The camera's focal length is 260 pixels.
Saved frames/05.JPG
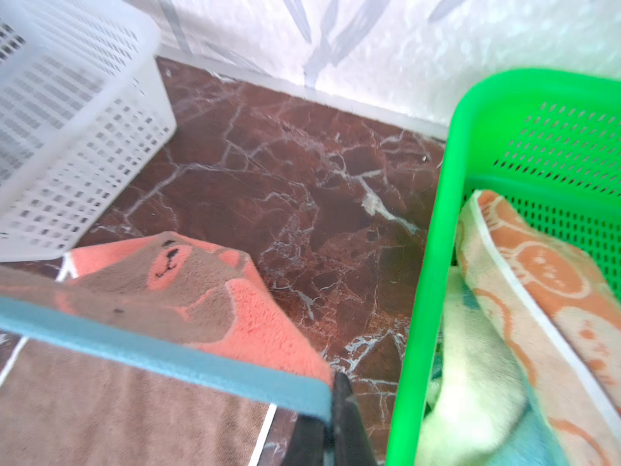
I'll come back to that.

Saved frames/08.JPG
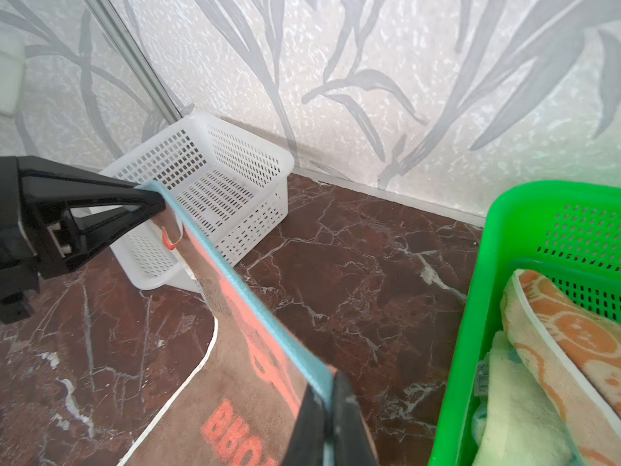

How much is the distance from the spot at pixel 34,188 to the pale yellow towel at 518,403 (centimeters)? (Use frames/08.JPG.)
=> approx 37.5 centimetres
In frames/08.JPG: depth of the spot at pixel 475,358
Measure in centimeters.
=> Close to 19.8 centimetres.
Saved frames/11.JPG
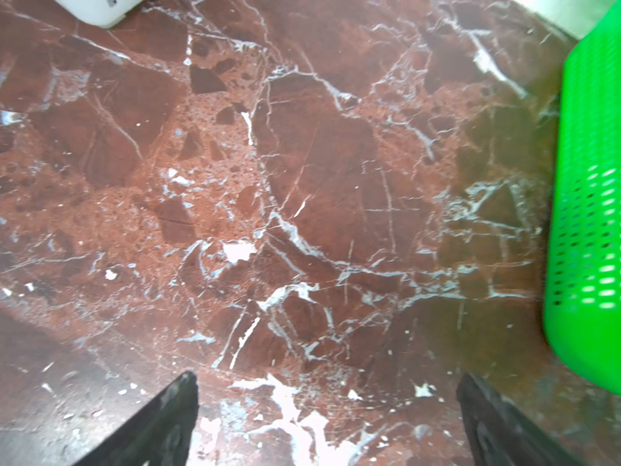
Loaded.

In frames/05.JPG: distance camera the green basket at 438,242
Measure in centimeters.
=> 16.5 centimetres, roughly.
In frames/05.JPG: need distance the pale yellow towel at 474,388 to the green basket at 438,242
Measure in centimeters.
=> Best guess: 9.8 centimetres.
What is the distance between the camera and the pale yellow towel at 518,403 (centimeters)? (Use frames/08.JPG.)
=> The pale yellow towel at 518,403 sits about 20.6 centimetres away.
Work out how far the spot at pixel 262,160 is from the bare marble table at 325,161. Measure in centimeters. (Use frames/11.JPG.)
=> 4.9 centimetres or so.
